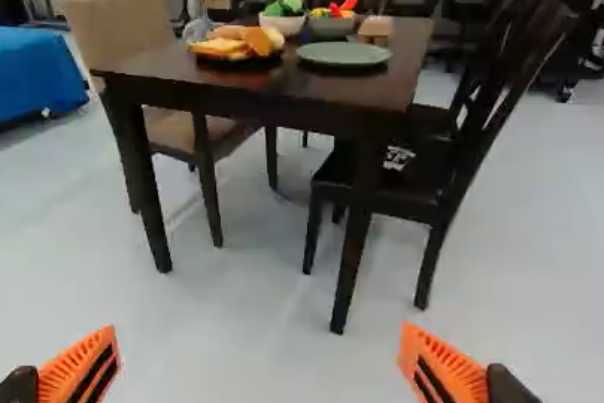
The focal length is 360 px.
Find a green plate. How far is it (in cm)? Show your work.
Position in the image: (322, 54)
Edges: (299, 55), (389, 55)
Size in the image = 389 - 299 = 90 px
True size: about 24.5 cm
Distance from the camera = focal length * true size / size in the image = 360 * 24.5 / 90 = 98.0 cm
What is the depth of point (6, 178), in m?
1.884
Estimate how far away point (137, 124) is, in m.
0.979
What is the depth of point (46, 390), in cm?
12.9
